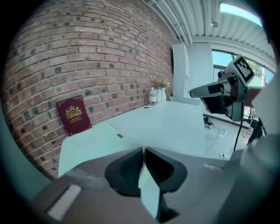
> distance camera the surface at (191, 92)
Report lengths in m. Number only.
0.148
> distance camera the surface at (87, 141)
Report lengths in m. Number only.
0.256
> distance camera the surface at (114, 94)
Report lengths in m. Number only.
0.491
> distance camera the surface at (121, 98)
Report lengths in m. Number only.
0.545
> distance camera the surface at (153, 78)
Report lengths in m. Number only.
0.812
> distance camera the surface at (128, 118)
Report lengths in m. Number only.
0.491
